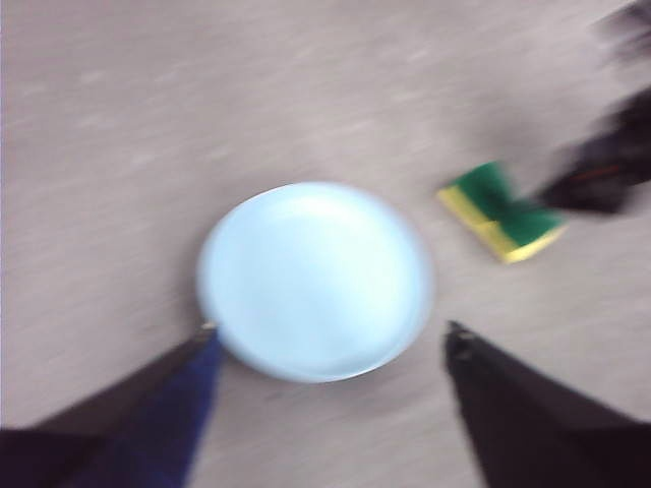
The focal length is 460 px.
(1) What left-right shift would put the TCP in line with the plate @ (312, 280)?
Solution: 0.019m left
(2) remaining fingertip advance to the plate @ (312, 280)?
Solution: About 0.281m
